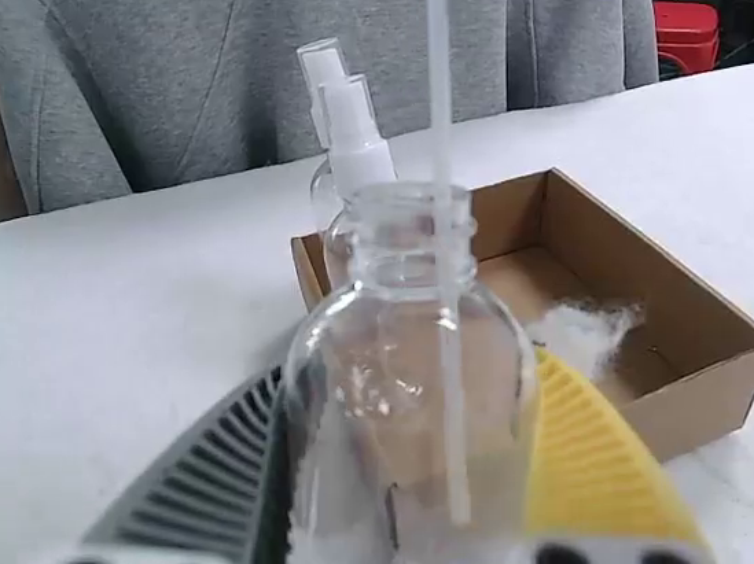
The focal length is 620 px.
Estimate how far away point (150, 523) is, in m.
0.079
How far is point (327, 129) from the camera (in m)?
0.231
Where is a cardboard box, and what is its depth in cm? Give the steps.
Location: (668, 361)
Endpoints: (501, 184), (741, 424)
Apparent size = sqrt((741 - 501)**2 + (424 - 184)**2) = 339 px
Actual size ~ 16.3 cm
Depth = focal length * actual size / apparent size = 620 * 16.3 / 339 = 29.8 cm
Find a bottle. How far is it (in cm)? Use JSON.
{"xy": [361, 368], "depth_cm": 10.2}
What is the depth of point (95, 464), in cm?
27.9
